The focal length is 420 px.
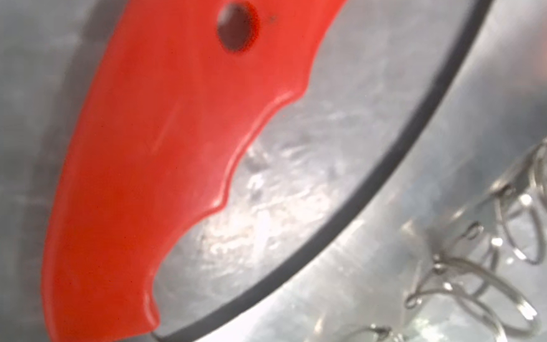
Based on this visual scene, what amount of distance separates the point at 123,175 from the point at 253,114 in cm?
2.3

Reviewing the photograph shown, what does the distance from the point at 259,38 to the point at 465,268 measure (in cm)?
7.2

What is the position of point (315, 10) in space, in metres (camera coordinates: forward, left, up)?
(0.071, -0.006, 0.022)

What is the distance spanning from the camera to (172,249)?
0.078 meters

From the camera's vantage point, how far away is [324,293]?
9.4 centimetres

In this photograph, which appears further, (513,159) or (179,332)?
(513,159)

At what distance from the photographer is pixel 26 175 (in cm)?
6.5

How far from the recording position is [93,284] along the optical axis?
0.068 m

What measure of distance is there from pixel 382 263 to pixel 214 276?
0.040 meters

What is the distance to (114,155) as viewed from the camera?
64 millimetres

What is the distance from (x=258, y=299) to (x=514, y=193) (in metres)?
0.064

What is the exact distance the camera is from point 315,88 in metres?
0.080

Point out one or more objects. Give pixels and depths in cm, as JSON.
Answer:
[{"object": "red strip", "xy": [195, 102], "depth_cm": 6.7}]

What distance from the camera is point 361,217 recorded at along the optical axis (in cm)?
9.2

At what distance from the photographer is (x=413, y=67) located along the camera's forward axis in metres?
0.087

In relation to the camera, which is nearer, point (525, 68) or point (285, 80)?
point (285, 80)

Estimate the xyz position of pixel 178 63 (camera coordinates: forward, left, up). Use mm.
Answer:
(64, 15, 14)
